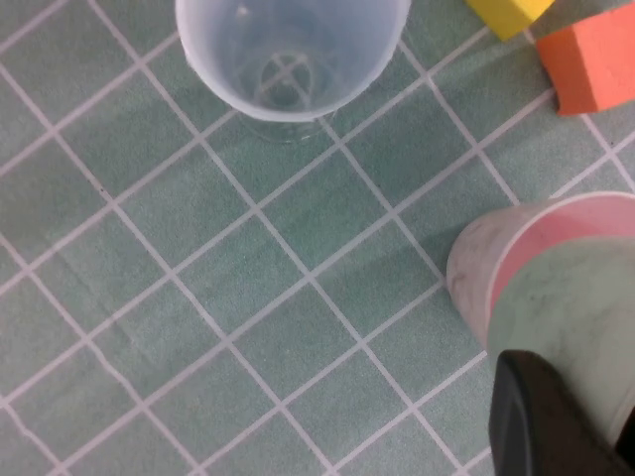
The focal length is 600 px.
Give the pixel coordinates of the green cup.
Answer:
(571, 317)

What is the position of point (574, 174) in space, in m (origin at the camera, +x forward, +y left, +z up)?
(0.287, -0.120, 0.033)

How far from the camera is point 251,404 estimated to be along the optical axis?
0.929 feet

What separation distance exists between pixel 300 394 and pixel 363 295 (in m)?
0.056

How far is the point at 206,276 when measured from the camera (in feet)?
0.910

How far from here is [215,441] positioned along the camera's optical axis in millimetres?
283

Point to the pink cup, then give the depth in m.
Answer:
[475,273], 0.223 m

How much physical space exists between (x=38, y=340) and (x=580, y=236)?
0.752 ft

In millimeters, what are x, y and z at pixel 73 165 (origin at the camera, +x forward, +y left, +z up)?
(270, 109, 35)

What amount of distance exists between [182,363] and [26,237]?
89 mm

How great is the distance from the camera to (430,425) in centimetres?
29.1

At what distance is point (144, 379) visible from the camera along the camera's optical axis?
0.914 feet

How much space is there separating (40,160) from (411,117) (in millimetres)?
167

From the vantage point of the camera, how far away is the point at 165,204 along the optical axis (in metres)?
0.274

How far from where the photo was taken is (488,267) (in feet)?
0.680

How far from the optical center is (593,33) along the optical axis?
0.242m

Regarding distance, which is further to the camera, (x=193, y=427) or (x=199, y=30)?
(x=193, y=427)

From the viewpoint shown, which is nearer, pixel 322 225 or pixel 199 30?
pixel 199 30
